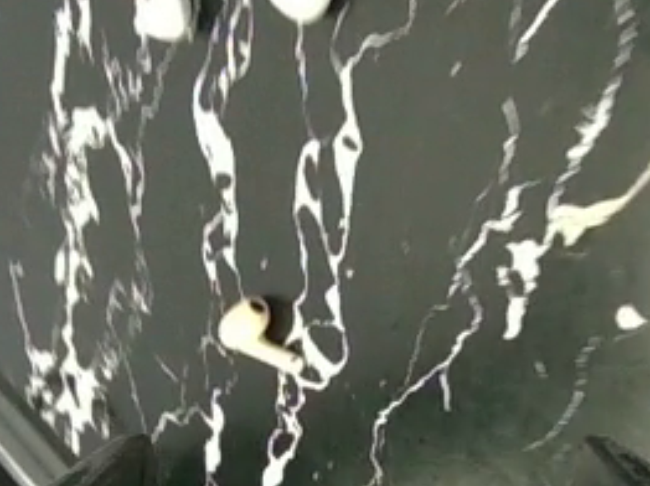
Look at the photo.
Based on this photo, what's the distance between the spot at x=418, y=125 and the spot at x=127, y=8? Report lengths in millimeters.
Somewhere around 141mm.
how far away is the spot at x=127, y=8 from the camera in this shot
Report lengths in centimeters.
It's 35.2cm away.
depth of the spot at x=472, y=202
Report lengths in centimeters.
Looks like 25.0cm.
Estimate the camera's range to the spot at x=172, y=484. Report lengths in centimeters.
It's about 38.1cm away.
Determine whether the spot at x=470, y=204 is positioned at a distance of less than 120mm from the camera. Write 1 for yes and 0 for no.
0
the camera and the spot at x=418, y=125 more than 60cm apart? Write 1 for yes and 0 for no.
0
